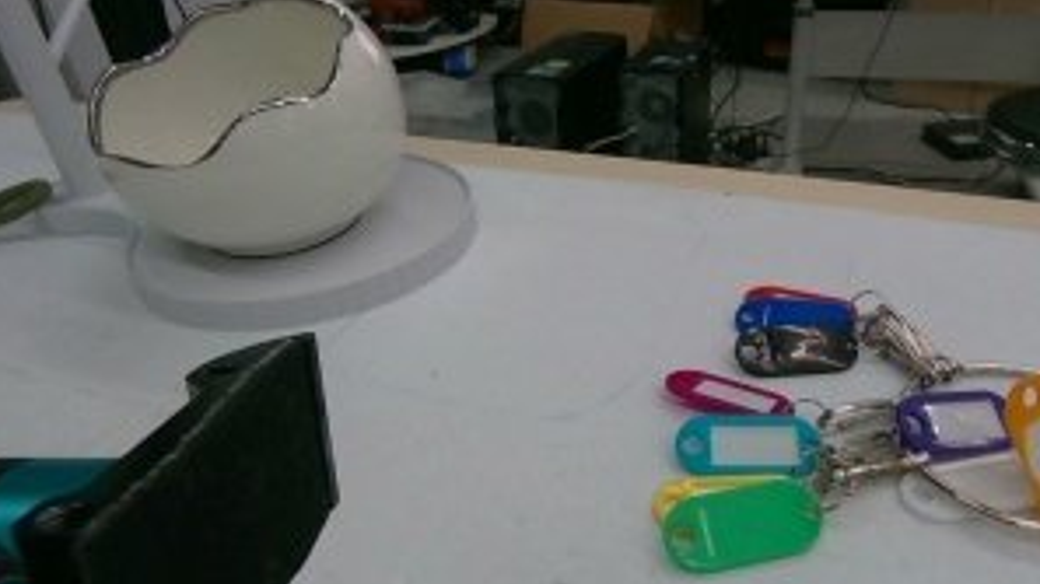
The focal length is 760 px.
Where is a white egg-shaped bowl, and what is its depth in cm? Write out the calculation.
Location: (246, 124)
Endpoints: (132, 205), (384, 54)
Span in the image = √((384 − 132)² + (205 − 54)²) = 294 px
Actual span ≈ 12.3 cm
Depth = focal length × actual span ÷ span in the image = 760 × 12.3 ÷ 294 = 31.8 cm
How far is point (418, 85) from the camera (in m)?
2.796
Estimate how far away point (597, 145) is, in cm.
180.8
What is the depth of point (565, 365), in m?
0.298
